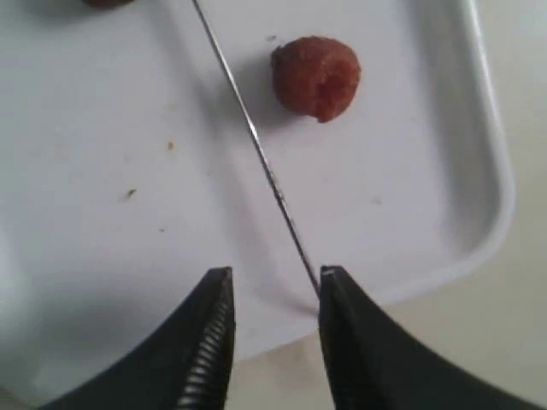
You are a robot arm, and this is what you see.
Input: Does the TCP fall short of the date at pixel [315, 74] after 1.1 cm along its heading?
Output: yep
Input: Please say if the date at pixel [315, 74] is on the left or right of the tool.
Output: right
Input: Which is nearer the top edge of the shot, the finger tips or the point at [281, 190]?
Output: the point at [281, 190]
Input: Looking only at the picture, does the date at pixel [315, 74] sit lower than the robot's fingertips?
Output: nope
